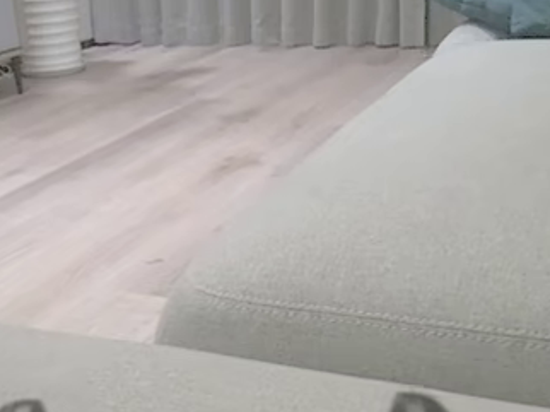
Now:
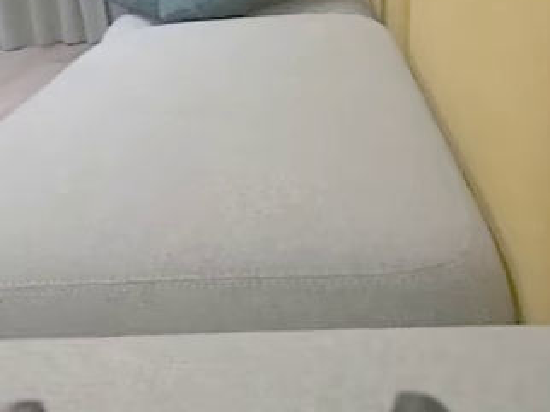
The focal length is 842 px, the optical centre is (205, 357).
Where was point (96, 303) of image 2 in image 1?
[455, 348]
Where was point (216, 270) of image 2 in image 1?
out of view
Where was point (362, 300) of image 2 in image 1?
out of view
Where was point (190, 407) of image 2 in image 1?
out of view
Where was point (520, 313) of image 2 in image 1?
out of view
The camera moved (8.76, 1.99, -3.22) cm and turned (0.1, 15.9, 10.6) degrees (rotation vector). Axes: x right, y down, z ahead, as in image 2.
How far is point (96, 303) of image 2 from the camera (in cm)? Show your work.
In image 1: (455, 348)
Lens distortion: small
With the camera's turn undone = (455, 348) rotated by (-0.1, -15.9, -10.6) degrees = (210, 327)
Shift in x = 210 - 96 = 114 px
Pixels from centre = 210 - 205 = 5 px
Depth = (focal length × move right - pixels from centre × move ahead) / shift = (842 × 8.76 - 5 × (-3.22)) / 114 = (7375.92 - (-16.1)) / 114 = 7392.02 / 114 = 64.8 cm
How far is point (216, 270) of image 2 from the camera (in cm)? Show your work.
In image 1: out of view, so can't triangulate
Estimated depth ≈ 63.7 cm
